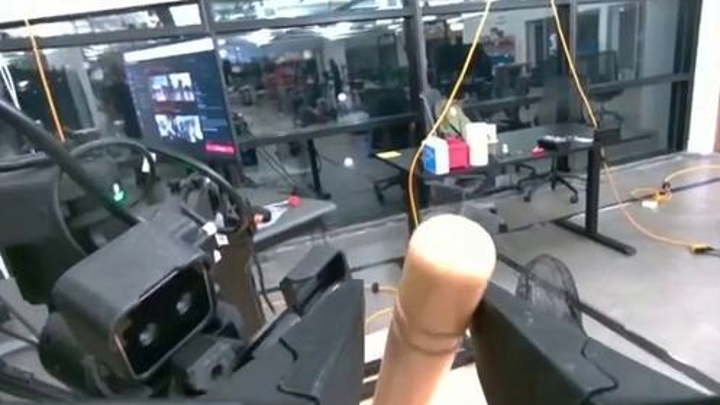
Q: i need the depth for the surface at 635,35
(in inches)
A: About 197.1 inches.
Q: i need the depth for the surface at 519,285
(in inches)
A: About 73.7 inches.
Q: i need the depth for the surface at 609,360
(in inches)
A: About 2.5 inches.
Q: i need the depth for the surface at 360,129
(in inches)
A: About 179.2 inches.
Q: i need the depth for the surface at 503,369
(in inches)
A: About 3.2 inches.
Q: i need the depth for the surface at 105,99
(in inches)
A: About 149.1 inches.
